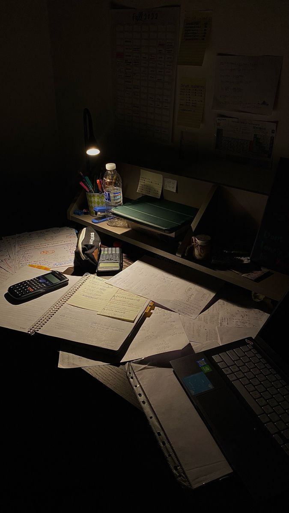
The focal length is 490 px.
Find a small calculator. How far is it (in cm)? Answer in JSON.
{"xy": [37, 285], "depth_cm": 125.9}
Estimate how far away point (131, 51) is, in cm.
143.9
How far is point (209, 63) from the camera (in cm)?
127.7
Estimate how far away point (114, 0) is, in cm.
141.1
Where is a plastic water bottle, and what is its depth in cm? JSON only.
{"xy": [112, 194], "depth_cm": 144.0}
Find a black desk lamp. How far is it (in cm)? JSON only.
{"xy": [89, 138], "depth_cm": 148.1}
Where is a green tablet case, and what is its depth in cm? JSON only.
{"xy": [157, 213], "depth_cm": 134.7}
